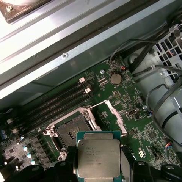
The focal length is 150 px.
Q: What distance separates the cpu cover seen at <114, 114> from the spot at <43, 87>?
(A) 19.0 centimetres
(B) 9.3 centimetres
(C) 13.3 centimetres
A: (C)
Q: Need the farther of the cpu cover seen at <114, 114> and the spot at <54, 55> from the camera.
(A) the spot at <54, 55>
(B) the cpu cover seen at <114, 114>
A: (B)
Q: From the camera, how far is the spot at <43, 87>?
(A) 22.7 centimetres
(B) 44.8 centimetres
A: (A)
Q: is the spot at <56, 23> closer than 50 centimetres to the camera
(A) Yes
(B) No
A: (A)
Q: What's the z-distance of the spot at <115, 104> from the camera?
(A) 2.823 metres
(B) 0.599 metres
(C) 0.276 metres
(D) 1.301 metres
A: (C)
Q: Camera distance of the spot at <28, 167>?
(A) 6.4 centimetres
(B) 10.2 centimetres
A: (B)
